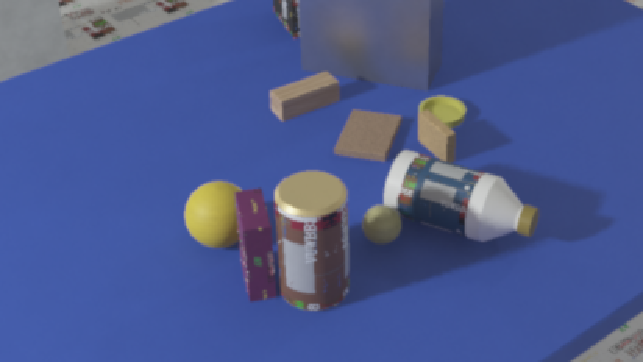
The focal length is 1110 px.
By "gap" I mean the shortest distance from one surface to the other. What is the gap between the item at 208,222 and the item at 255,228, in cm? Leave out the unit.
0.8
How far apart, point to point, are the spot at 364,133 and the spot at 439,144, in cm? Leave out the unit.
9.2
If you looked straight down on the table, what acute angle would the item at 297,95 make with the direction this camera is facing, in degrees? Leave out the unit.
60
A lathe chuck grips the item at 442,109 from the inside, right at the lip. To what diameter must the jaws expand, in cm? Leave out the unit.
4.7
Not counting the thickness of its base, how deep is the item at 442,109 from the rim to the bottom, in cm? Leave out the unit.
0.8
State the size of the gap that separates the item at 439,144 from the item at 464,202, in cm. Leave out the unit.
5.6
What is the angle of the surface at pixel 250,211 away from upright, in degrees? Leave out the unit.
90
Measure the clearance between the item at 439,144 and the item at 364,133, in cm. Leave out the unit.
2.7
